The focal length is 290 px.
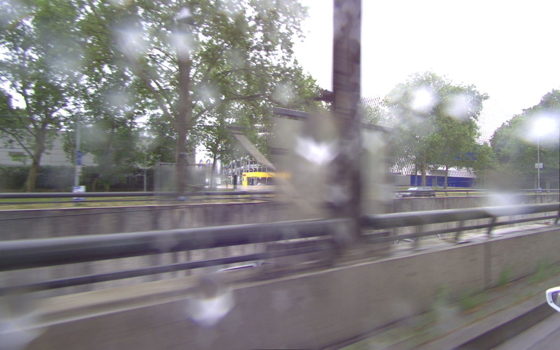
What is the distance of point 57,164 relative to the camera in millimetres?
33629

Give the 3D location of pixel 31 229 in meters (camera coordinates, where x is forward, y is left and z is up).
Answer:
(7.38, 6.43, -1.30)

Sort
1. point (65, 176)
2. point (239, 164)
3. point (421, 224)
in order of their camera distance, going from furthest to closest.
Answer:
point (65, 176), point (239, 164), point (421, 224)

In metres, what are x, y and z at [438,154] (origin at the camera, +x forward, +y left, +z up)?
(64.13, -34.90, 4.86)

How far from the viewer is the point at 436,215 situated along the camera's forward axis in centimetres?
1651

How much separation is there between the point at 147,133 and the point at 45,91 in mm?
15078

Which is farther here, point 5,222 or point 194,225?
point 194,225

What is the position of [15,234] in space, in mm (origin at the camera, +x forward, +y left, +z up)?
(7232, 6714, -1390)

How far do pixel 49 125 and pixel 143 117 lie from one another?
9584 millimetres

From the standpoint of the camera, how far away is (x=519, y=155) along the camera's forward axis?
56323 millimetres

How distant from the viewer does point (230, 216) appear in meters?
10.1

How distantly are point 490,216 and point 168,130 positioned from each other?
113 ft

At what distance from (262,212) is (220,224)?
1648mm

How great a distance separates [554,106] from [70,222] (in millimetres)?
88003

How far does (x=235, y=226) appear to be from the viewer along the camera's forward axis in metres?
10.2

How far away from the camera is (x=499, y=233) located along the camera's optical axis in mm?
20444

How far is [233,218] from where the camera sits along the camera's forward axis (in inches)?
401

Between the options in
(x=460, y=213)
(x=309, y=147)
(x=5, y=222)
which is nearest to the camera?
(x=5, y=222)

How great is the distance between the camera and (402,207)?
589 inches

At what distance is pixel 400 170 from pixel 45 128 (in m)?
73.7

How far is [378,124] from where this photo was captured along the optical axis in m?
50.4

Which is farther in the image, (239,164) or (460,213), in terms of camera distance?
(239,164)

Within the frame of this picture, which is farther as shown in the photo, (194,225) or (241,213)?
(241,213)
